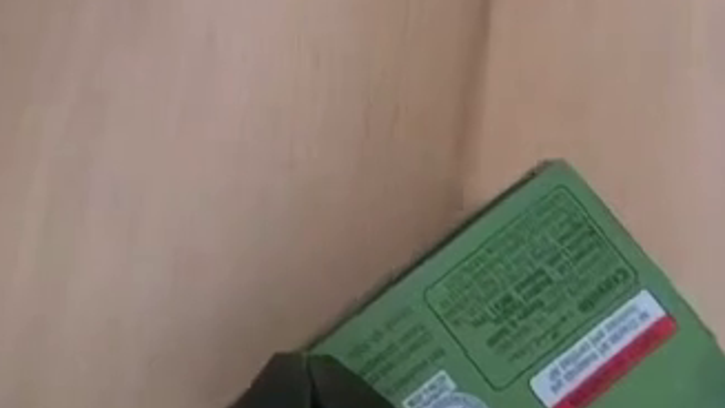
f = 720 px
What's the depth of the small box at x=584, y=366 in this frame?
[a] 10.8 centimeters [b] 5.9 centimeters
[a] 10.8 centimeters
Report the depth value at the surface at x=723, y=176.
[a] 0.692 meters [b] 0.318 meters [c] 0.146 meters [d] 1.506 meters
[c] 0.146 meters
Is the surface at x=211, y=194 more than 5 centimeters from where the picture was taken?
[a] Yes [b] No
[a] Yes
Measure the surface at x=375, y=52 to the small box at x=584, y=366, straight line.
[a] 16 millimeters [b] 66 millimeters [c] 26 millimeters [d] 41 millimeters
[b] 66 millimeters
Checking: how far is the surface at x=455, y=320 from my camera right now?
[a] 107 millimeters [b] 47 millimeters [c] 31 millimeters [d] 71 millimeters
[a] 107 millimeters
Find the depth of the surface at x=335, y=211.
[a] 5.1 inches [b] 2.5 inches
[a] 5.1 inches
